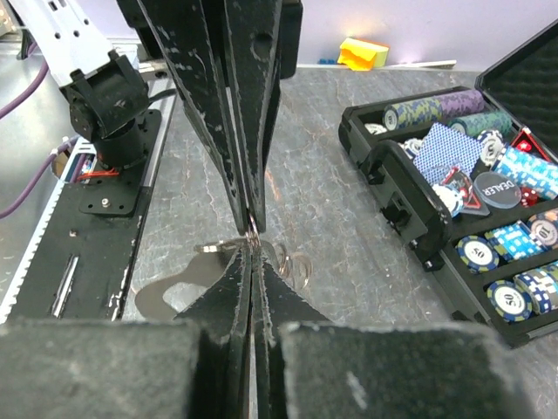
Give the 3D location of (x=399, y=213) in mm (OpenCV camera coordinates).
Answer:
(131, 4, 419)

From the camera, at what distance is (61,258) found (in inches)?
16.53

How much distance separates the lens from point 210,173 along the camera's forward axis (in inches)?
20.14

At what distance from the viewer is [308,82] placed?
0.641 m

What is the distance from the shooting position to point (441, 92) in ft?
1.762

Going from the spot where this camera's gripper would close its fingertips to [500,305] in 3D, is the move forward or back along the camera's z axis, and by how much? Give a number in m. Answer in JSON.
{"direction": "forward", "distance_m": 0.213}

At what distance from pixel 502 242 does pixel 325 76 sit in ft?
1.296

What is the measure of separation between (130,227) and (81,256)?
0.209ft

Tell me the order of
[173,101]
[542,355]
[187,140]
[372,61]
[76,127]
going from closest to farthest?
[542,355] < [76,127] < [187,140] < [173,101] < [372,61]

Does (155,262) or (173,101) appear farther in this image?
(173,101)

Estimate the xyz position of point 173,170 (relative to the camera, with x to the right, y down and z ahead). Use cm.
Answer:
(-14.6, -5.4, 51.2)

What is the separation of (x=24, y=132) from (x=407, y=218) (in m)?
0.553

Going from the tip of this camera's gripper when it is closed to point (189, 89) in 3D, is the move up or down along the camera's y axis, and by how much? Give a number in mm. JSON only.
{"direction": "up", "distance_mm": 62}

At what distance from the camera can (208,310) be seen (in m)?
0.083

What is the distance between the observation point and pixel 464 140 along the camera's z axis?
1.506 feet

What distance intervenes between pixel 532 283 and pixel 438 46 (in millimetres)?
522

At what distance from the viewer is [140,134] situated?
1.621ft

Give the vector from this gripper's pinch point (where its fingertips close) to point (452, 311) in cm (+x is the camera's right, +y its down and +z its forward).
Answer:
(18.6, 8.5, 24.1)

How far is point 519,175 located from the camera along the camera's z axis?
442 mm

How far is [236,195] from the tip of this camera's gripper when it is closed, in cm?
2.6

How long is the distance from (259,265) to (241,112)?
60 millimetres

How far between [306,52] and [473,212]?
18.16 inches

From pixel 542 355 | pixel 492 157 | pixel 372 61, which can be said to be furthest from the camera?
pixel 372 61

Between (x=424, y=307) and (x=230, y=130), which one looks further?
(x=424, y=307)

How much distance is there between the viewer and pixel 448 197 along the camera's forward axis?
0.421 metres

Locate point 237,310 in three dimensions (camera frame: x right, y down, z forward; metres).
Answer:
(-0.009, 0.023, 0.084)
